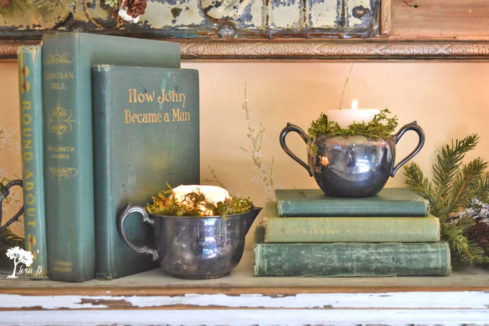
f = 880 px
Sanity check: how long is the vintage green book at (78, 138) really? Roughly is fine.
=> ~22 cm
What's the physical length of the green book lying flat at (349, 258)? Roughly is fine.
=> ~18 cm
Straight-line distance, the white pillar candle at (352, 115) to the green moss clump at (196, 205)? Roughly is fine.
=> ~17 cm
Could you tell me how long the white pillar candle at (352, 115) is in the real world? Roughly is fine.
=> ~5 cm
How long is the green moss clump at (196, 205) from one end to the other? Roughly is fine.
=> ~10 cm
